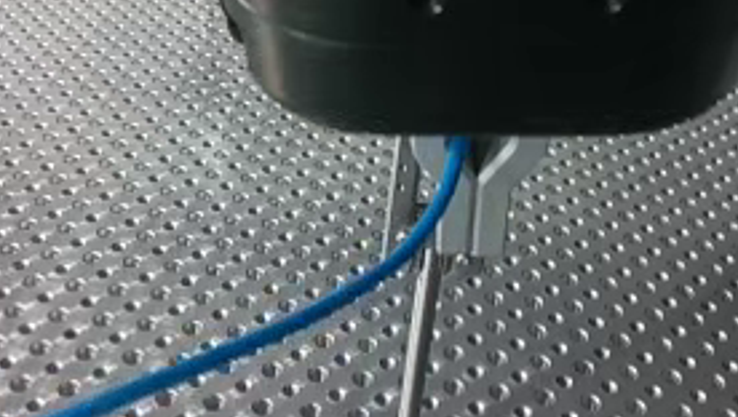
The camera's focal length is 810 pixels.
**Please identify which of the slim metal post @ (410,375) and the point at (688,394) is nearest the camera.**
the slim metal post @ (410,375)

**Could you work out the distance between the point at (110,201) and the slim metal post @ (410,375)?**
around 22.6 centimetres

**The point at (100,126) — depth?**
around 50.4 centimetres

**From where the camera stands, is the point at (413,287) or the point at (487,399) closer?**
the point at (487,399)

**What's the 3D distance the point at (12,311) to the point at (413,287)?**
around 18.6 centimetres

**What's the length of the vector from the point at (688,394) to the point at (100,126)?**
around 36.4 centimetres

